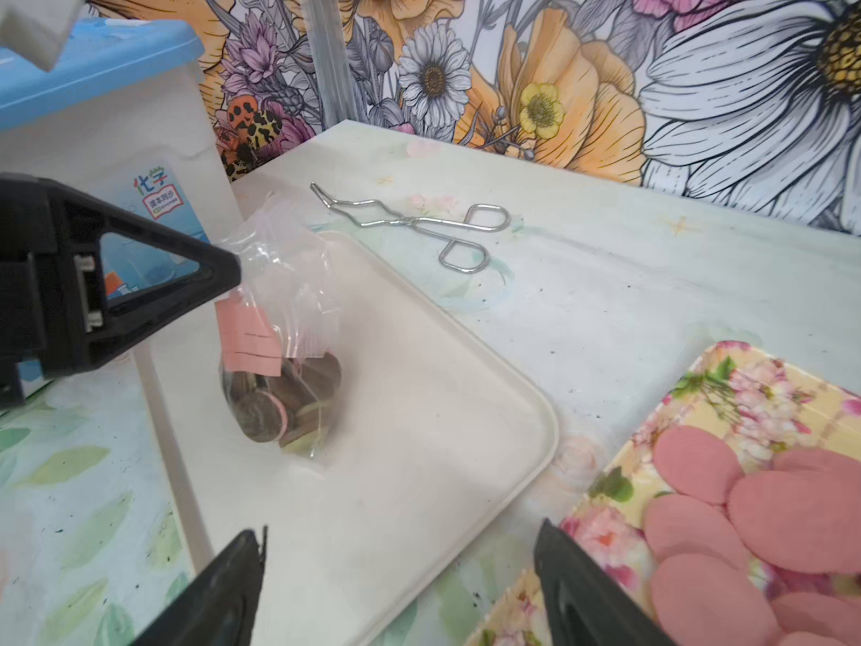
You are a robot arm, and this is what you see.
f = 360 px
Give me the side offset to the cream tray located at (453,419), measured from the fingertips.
Best guess: 3.4 cm right.
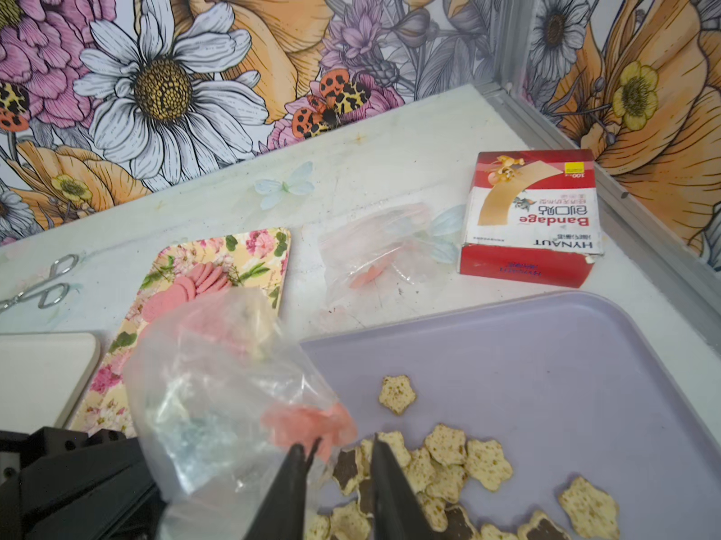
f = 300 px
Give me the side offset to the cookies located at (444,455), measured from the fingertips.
Best guess: 7.4 cm right.
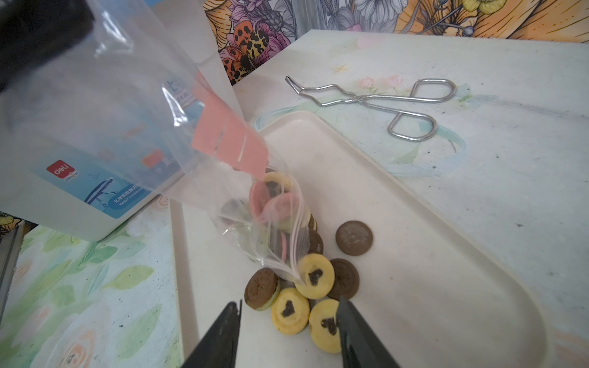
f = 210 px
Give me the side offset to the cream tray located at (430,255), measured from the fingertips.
Best guess: 10.5 cm right.
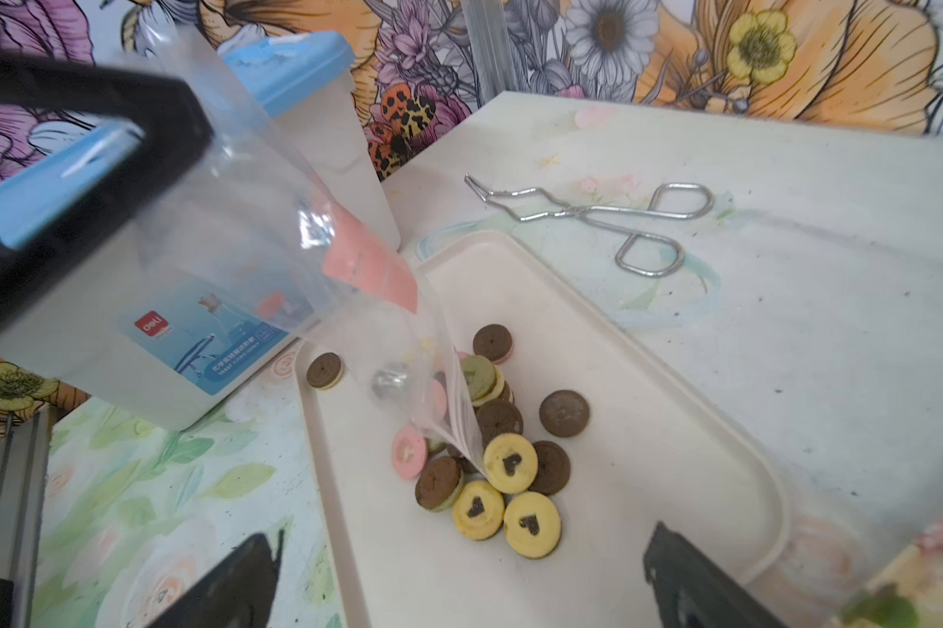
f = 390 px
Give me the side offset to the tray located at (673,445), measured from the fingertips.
Best guess: 11.3 cm right.
